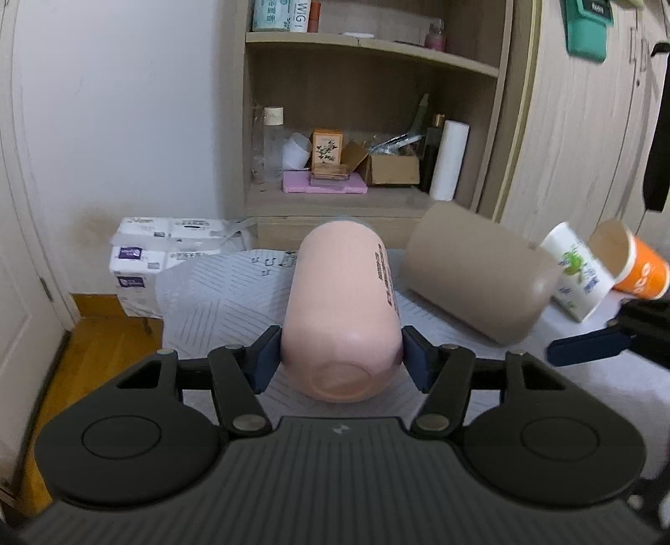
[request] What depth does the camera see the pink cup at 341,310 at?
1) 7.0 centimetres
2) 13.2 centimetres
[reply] 2) 13.2 centimetres
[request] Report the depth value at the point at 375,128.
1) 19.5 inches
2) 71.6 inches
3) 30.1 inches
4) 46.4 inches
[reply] 3) 30.1 inches
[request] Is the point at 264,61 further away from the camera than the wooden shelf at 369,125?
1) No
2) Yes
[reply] 1) No
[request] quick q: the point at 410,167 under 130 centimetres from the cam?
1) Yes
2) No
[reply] 1) Yes
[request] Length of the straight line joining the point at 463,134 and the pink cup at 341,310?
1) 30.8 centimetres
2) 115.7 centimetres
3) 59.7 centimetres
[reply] 3) 59.7 centimetres
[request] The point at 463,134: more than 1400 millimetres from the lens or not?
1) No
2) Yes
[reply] 1) No
